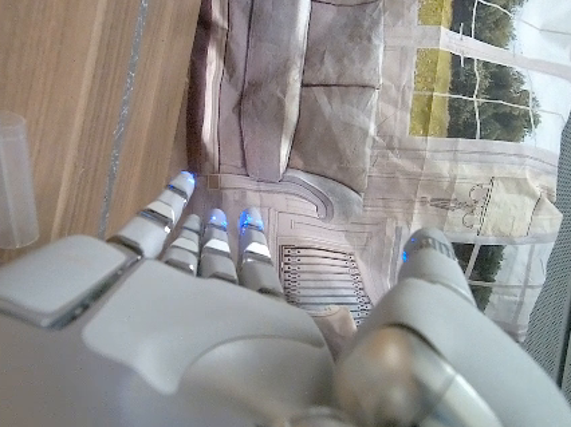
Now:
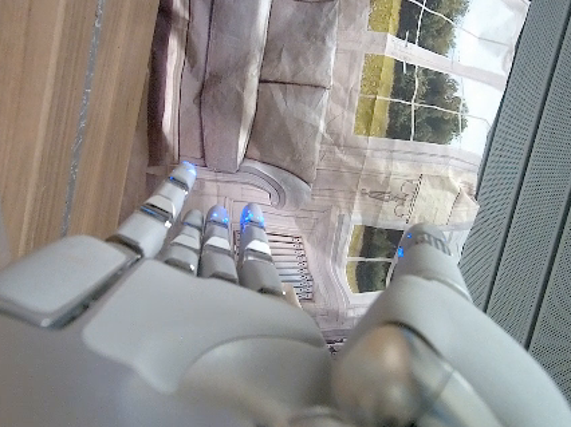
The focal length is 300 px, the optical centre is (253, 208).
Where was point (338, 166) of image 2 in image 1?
[393, 172]
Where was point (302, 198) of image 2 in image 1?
[352, 210]
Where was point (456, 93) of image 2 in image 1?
[523, 86]
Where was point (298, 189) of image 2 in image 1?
[347, 200]
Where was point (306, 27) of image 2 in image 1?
[348, 29]
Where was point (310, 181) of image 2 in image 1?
[361, 190]
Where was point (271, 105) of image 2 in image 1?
[315, 109]
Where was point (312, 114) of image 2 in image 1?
[361, 116]
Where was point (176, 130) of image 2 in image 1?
[216, 139]
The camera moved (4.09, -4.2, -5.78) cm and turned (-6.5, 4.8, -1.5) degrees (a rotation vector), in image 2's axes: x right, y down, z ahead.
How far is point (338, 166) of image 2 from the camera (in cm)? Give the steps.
Match in image 1: (393, 172)
Lens distortion: small
Without the rotation = (393, 172) rotated by (6.5, -4.8, 1.5) degrees = (367, 142)
Shift in x = 367 - 338 = 29 px
Pixels from centre = 367 - 253 = 114 px
Depth = (focal length * move right - pixels from centre * move ahead) / shift = (300 * 4.09 - 114 * (-5.78)) / 29 = (1227 - (-658.92)) / 29 = 1885.92 / 29 = 65.0 cm
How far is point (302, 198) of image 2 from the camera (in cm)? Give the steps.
Match in image 1: (352, 210)
Lens distortion: small
Without the rotation = (352, 210) rotated by (6.5, -4.8, 1.5) degrees = (326, 178)
Shift in x = 326 - 302 = 24 px
Pixels from centre = 326 - 253 = 73 px
Depth = (focal length * move right - pixels from centre * move ahead) / shift = (300 * 4.09 - 73 * (-5.78)) / 24 = (1227 - (-421.94)) / 24 = 1648.94 / 24 = 68.7 cm
